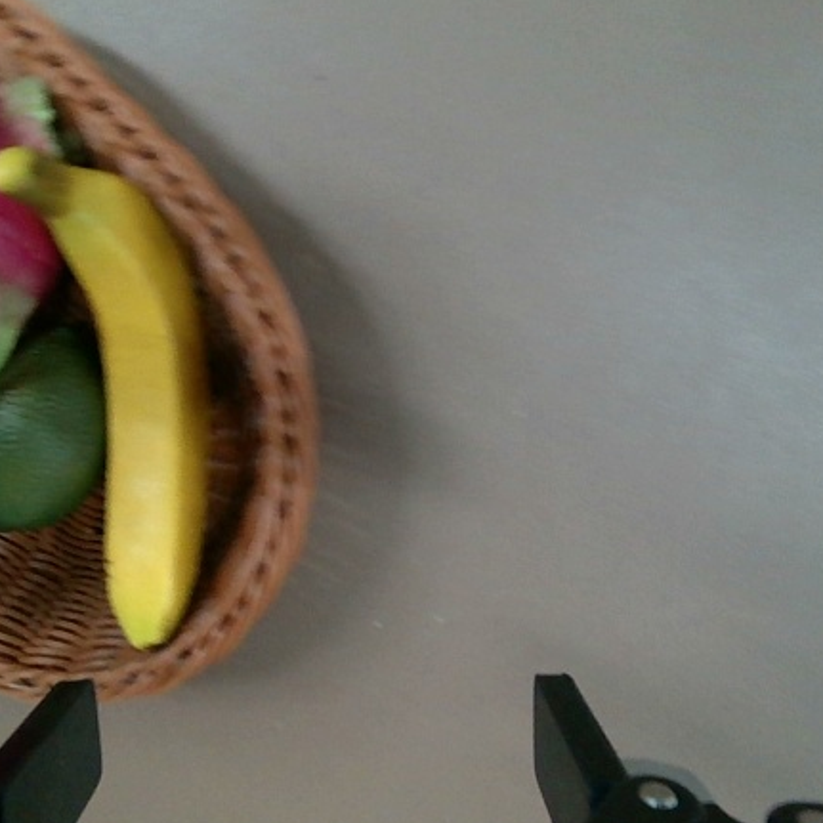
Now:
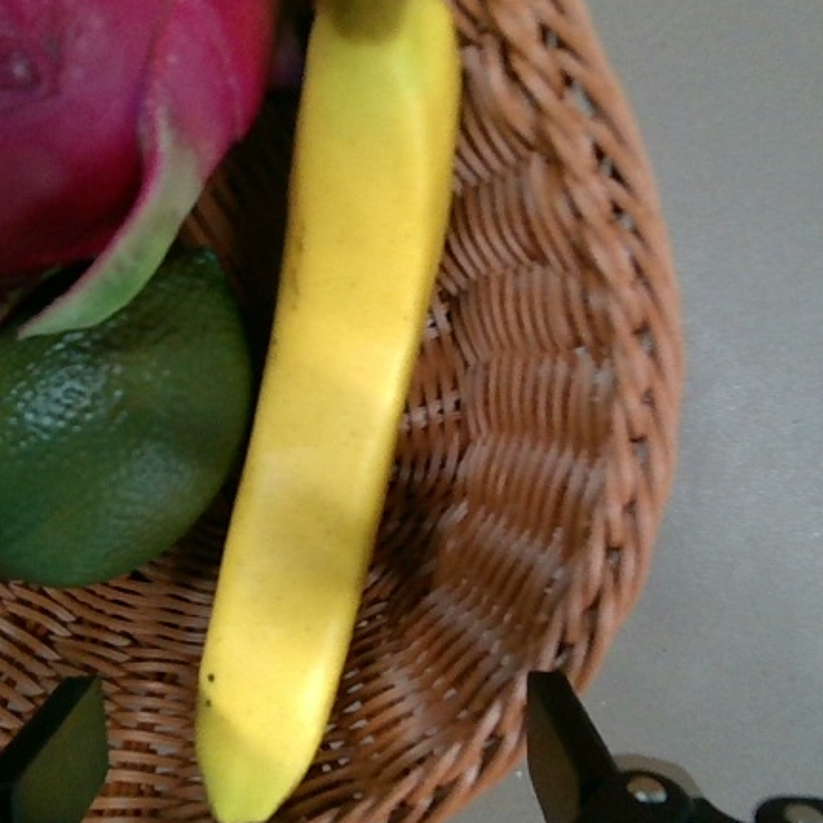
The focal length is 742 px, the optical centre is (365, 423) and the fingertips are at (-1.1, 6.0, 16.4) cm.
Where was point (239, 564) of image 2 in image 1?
[113, 496]
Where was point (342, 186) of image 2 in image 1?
[96, 279]
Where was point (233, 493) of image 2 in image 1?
[105, 458]
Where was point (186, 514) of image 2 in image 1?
[80, 473]
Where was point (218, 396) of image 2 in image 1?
[74, 402]
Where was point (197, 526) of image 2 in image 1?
[96, 483]
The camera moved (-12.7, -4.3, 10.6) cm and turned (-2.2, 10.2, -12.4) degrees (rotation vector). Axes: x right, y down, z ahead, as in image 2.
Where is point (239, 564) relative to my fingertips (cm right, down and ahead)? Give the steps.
Match in image 1: (113, 496)
Lens distortion: small
With the camera's turn undone = (113, 496) rotated by (2.2, -10.2, 12.4) degrees = (-52, 397)
Parallax in x = -52 - 239 = -291 px
Pixels from centre = -52 - 365 = -417 px
Depth = (focal length * move right - pixels from centre * move ahead) / parallax = (742 * (-12.7) - (-417) * 10.6) / (-291) = (-9423.4 - (-4420.2)) / (-291) = -5003.2 / (-291) = 17.2 cm
Right of the camera = (x - centre x) * depth / focal length = (239 - 365) * 17.2 / 742 = -2.9 cm
Down from the camera = (y - centre y) * depth / focal length = (564 - 423) * 17.2 / 742 = 3.3 cm
From the fingertips = (right, down, depth) - fingertips = (-2.9, 3.3, 17.2) - (-1.1, 6.0, 16.4) = (-1.8, -2.7, 0.8) cm
Between the fingers? no
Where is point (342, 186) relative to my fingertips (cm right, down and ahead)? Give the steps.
Match in image 1: (96, 279)
Lens distortion: small
With the camera's turn undone = (96, 279) rotated by (2.2, -10.2, 12.4) degrees = (-23, 161)
Parallax in x = -23 - 342 = -365 px
Pixels from centre = -23 - 365 = -388 px
Depth = (focal length * move right - pixels from centre * move ahead) / parallax = (742 * (-12.7) - (-388) * 10.6) / (-365) = (-9423.4 - (-4112.8)) / (-365) = -5310.6 / (-365) = 14.5 cm
Right of the camera = (x - centre x) * depth / focal length = (342 - 365) * 14.5 / 742 = -0.4 cm
Down from the camera = (y - centre y) * depth / focal length = (186 - 423) * 14.5 / 742 = -4.6 cm
From the fingertips = (right, down, depth) - fingertips = (-0.4, -4.6, 14.5) - (-1.1, 6.0, 16.4) = (0.7, -10.6, -1.9) cm
Between the fingers? no
